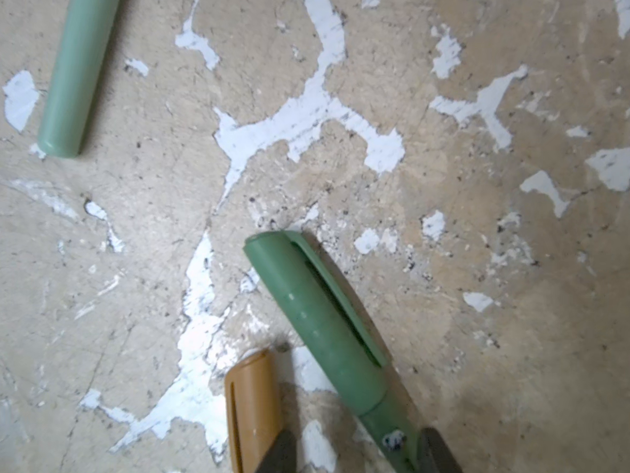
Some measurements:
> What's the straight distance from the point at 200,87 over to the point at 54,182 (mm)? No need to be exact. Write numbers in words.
Fifty-five millimetres.
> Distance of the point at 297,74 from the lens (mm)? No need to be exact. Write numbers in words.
One hundred eighteen millimetres.
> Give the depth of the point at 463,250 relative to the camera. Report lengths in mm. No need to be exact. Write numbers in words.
One hundred ten millimetres.
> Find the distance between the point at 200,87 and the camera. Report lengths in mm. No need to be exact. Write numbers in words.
One hundred twenty-one millimetres.
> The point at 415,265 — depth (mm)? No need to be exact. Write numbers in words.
One hundred twelve millimetres.
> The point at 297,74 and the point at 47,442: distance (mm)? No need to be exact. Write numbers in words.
One hundred thirty-seven millimetres.
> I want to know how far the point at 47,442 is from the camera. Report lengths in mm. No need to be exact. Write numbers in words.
One hundred twenty-four millimetres.
